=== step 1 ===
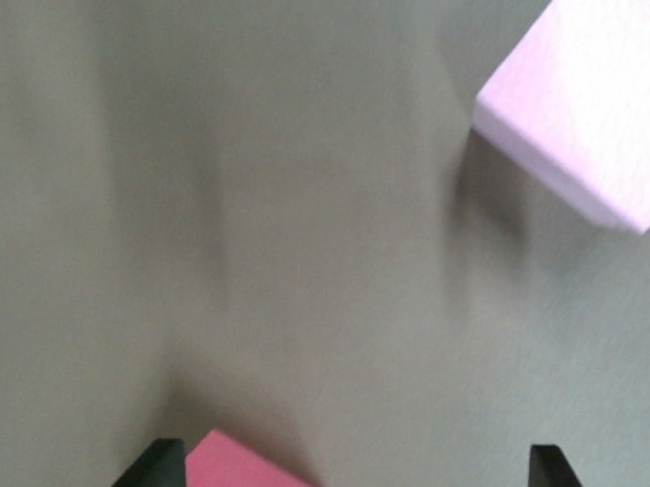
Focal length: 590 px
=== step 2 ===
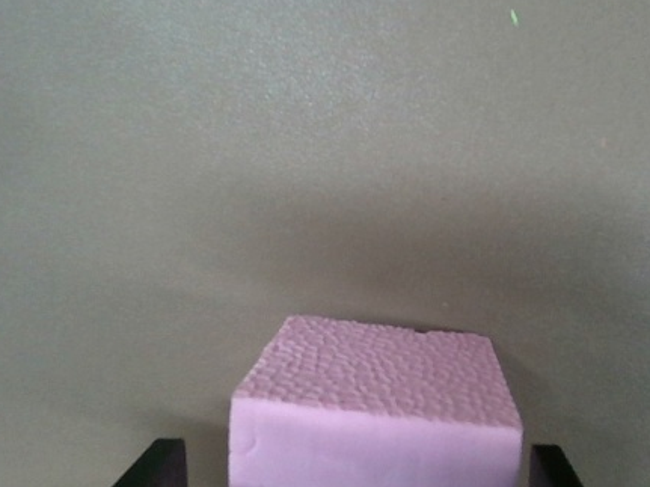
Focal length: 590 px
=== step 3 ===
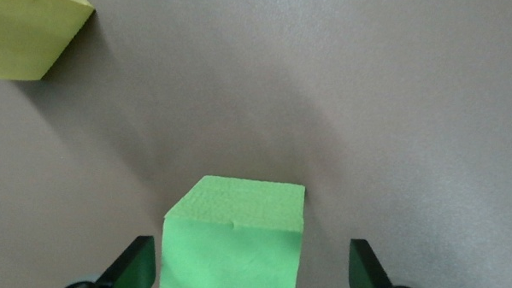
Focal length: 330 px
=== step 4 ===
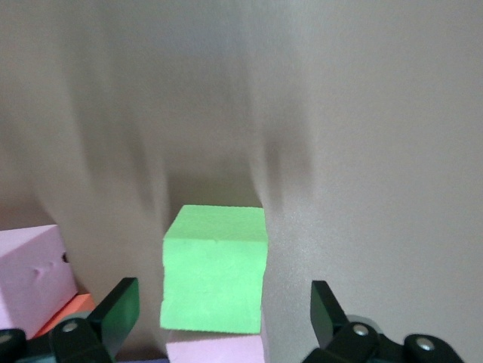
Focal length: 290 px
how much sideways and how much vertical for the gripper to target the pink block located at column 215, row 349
0.3 in left, then 1.4 in down
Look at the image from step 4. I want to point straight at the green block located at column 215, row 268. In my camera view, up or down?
up
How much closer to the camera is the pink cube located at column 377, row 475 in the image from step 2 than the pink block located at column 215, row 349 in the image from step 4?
1.9 in
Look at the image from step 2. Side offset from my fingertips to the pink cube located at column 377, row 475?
0.3 in right
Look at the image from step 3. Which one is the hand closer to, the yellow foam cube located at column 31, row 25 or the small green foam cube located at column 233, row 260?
the small green foam cube
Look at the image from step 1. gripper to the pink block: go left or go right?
right
